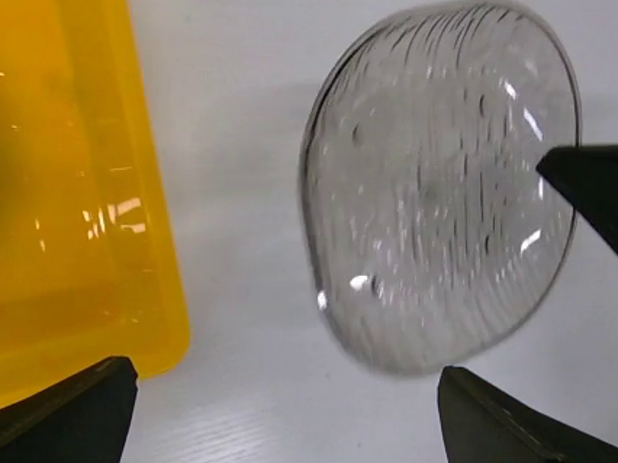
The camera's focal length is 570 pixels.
L/R offset to the orange plate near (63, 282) from the tips? Answer in inches. Positive means right.
-4.8
From the tips of the fingers, how far forward along the approach axis is the orange plate? Answer in inches.
4.5
